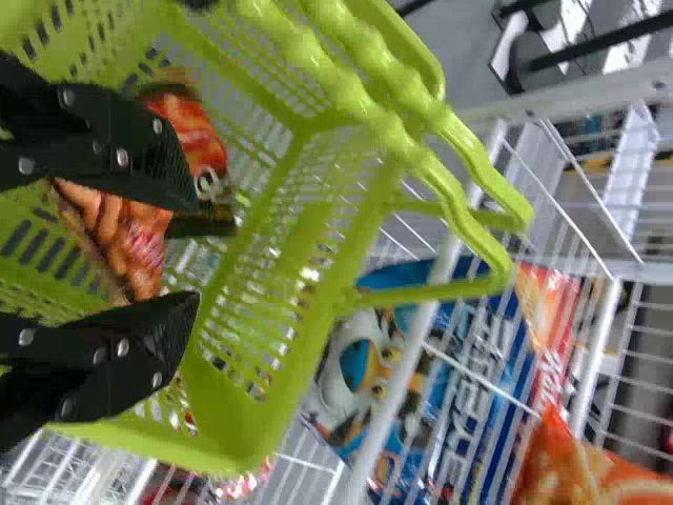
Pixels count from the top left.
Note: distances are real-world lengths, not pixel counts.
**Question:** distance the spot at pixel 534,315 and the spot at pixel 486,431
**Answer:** About 12.1 cm apart.

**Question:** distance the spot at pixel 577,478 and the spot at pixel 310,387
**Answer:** About 27.2 cm apart.

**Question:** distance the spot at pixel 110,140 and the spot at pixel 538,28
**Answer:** About 241.0 cm apart.

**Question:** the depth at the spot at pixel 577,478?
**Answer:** About 30.4 cm from the camera.

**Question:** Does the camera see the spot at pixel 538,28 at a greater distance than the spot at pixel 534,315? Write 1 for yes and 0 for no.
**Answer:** 1

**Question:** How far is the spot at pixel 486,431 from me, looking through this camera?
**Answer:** It's 38.7 cm away.

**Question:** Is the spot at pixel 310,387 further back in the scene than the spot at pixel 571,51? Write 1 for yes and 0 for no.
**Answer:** 0

